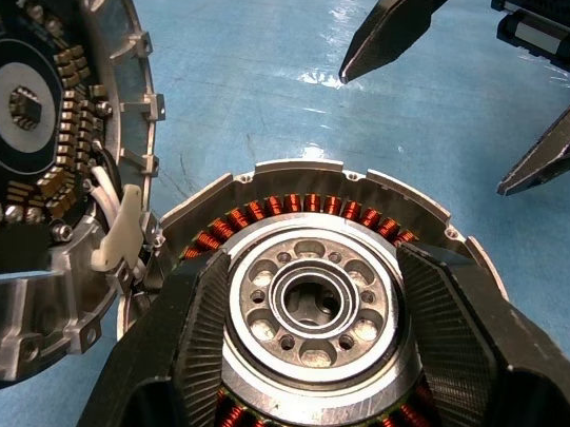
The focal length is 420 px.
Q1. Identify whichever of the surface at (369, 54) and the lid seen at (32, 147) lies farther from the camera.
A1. the surface at (369, 54)

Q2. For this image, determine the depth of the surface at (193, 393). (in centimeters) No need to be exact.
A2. 7 cm

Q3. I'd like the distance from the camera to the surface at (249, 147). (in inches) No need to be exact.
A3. 8 in

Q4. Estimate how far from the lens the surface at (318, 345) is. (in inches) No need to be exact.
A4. 4 in

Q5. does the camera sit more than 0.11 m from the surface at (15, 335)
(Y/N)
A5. N

